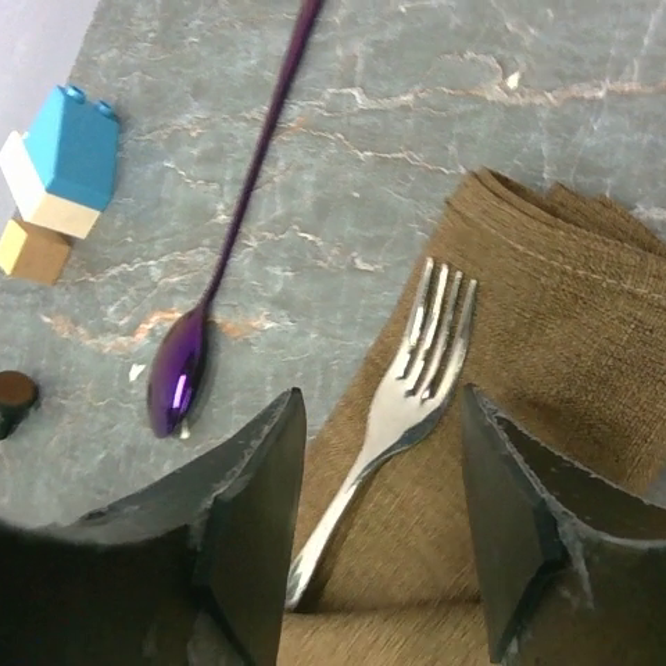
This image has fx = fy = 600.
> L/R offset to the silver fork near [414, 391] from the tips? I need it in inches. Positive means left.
-0.4
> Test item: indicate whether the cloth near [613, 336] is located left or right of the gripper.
right
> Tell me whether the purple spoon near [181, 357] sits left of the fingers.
Yep.
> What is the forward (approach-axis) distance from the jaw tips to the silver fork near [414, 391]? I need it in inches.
0.7
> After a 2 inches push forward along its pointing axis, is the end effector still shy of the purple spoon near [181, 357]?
Yep.
